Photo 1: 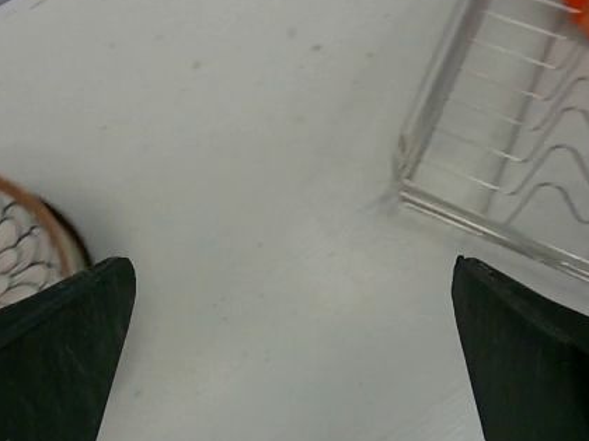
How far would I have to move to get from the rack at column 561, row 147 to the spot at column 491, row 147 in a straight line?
2.3 inches
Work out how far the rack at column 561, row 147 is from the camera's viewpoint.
17.6 inches
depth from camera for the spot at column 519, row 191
17.3 inches
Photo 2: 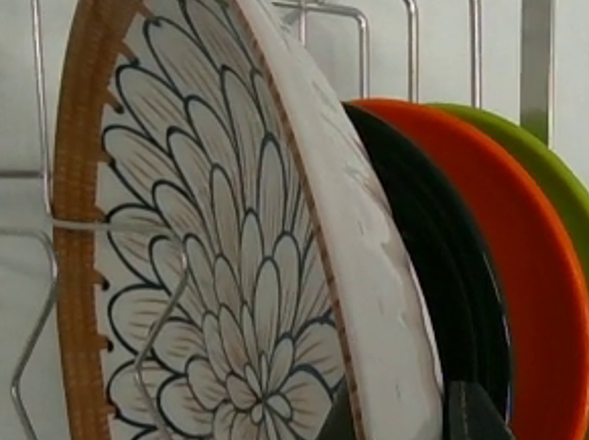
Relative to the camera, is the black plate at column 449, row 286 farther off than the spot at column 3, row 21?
no
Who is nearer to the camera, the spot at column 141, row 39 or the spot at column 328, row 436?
the spot at column 328, row 436
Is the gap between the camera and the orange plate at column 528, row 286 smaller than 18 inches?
yes
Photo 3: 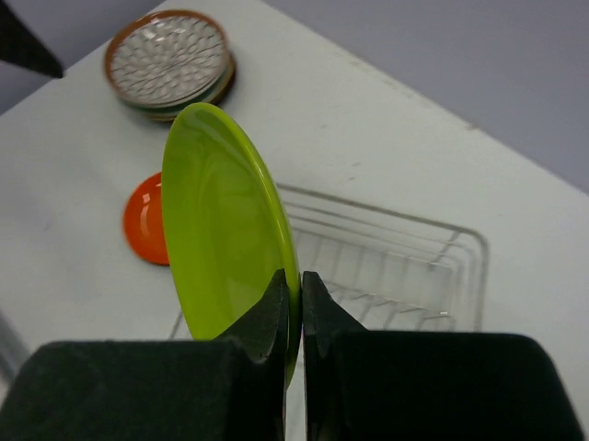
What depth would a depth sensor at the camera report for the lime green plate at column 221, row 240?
8.3 inches
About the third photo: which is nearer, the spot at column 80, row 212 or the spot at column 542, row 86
the spot at column 542, row 86
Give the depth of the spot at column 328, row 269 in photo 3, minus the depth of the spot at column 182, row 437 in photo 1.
3.8 inches
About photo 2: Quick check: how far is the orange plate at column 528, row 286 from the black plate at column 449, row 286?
1.0 inches
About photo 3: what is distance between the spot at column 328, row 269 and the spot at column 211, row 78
13.8 inches
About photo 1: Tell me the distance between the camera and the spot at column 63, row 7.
19.8 inches
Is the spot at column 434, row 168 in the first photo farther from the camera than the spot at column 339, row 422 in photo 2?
yes
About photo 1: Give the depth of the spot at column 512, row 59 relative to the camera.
18.5 inches
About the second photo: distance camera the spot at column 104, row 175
9.6 inches
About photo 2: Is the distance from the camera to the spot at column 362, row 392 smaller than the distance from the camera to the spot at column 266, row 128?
yes
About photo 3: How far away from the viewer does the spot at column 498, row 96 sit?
20.5 inches
